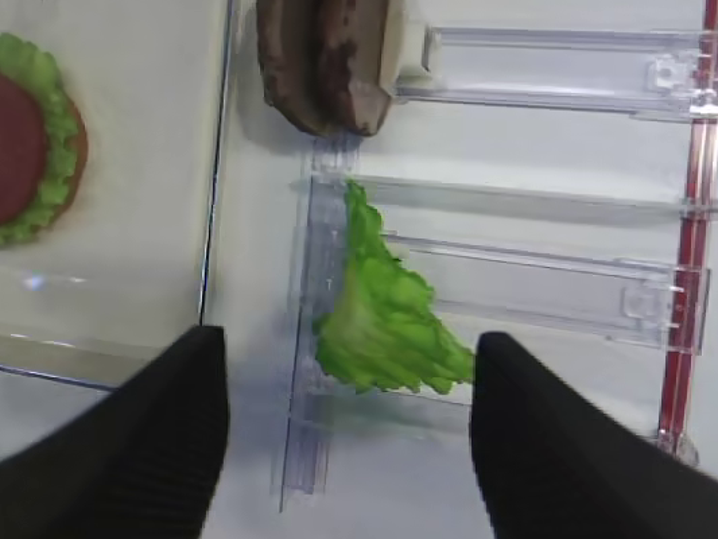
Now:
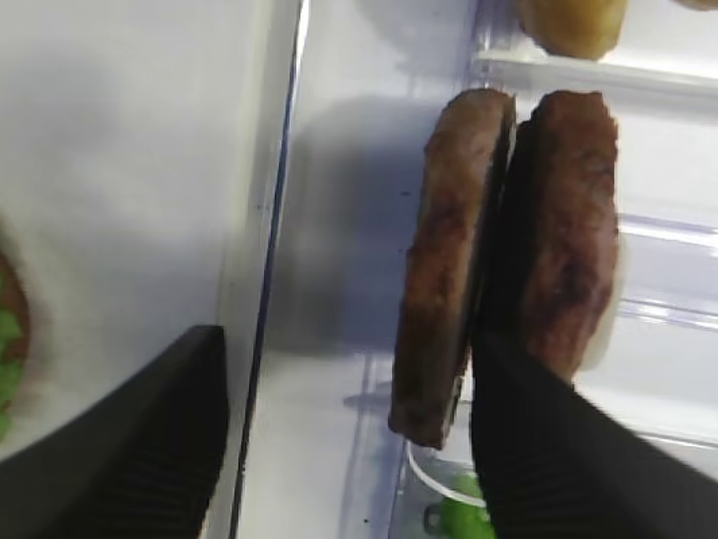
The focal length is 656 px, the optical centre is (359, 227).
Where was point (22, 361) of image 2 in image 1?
[80, 167]
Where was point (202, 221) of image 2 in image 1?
[194, 67]
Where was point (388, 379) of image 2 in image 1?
[316, 169]
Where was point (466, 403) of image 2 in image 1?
[368, 180]
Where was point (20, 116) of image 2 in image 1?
[87, 10]
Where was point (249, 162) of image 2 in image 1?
[223, 25]
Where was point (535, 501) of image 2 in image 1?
on the gripper
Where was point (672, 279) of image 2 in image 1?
[502, 77]
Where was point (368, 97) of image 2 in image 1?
out of view
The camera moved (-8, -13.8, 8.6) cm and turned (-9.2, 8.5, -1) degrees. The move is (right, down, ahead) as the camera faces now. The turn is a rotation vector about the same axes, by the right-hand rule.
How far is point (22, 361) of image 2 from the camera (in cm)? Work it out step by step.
Same point in image 1: (80, 167)
Lens distortion: small
Corrected for the turn = (80, 167) rotated by (9.2, -8.5, 1) degrees = (-53, 42)
Disparity in y = 42 - 361 = -319 px
Pixels from centre = 42 - 227 = -185 px
Depth = (focal length × move down - pixels from centre × move ahead) / disparity = (656 × (-13.8) - (-185) × 8.6) / (-319) = (-9052.8 - (-1591)) / (-319) = -7461.8 / (-319) = 23.4 cm
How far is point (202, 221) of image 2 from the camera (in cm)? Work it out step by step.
Same point in image 1: (194, 67)
Lens distortion: small
Corrected for the turn = (194, 67) rotated by (9.2, -8.5, 1) degrees = (77, -66)
Disparity in y = -66 - 221 = -287 px
Pixels from centre = -66 - 227 = -293 px
Depth = (focal length × move down - pixels from centre × move ahead) / disparity = (656 × (-13.8) - (-293) × 8.6) / (-287) = (-9052.8 - (-2519.8)) / (-287) = -6533 / (-287) = 22.8 cm
